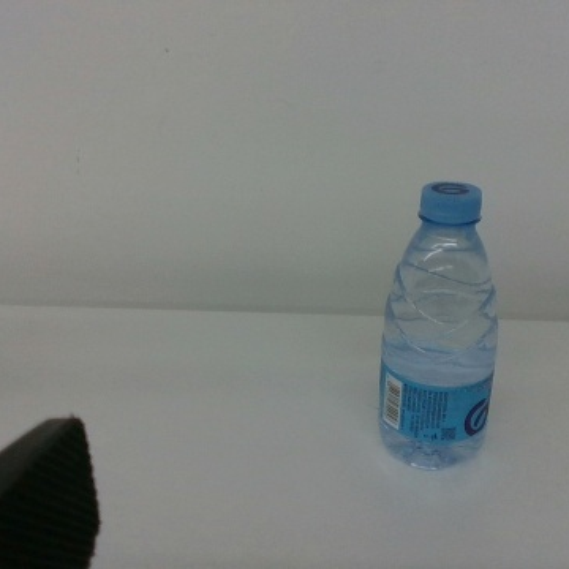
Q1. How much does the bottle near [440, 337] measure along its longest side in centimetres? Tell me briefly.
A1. Around 16.1 cm, longest side.

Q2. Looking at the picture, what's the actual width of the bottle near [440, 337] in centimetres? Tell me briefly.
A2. roughly 6.0 cm

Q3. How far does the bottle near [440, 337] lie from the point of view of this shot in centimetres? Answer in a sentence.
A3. I'd say 37.0 cm.

